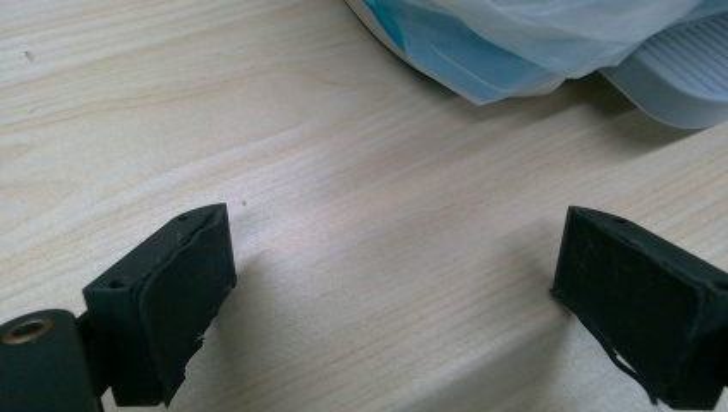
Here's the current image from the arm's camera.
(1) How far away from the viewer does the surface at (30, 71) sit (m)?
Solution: 0.155 m
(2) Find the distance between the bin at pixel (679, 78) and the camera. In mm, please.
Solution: 130 mm
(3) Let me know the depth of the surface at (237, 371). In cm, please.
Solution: 11.2 cm
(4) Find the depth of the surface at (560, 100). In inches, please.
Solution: 6.2 in
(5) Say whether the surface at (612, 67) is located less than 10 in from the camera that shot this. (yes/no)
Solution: yes
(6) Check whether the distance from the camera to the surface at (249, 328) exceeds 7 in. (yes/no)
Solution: no
